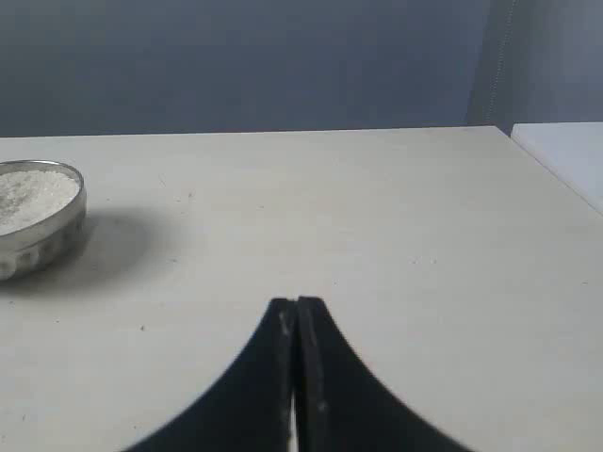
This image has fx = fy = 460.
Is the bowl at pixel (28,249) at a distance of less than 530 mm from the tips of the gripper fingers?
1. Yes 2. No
1.

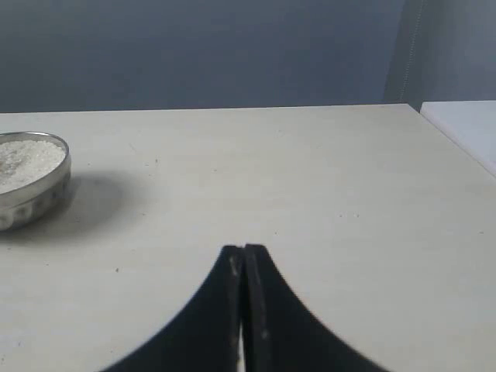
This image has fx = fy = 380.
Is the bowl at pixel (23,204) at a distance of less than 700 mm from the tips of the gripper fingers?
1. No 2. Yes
2.

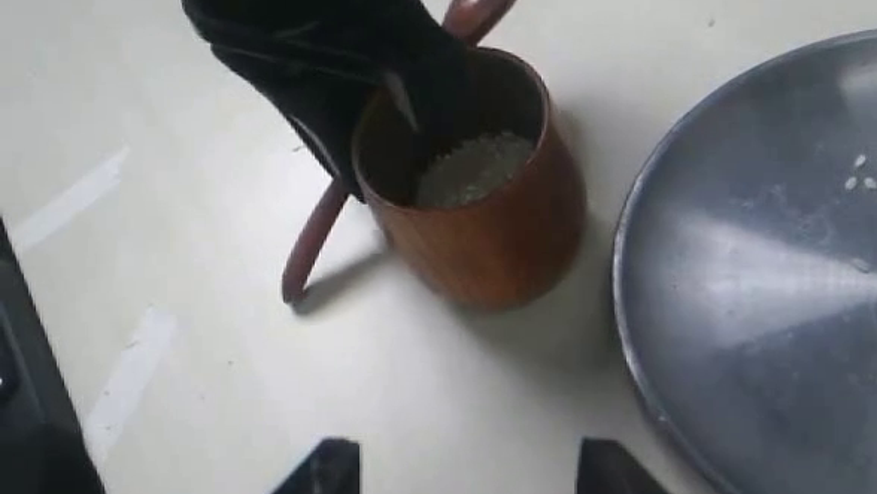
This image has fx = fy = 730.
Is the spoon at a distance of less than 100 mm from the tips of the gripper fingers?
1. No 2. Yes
1.

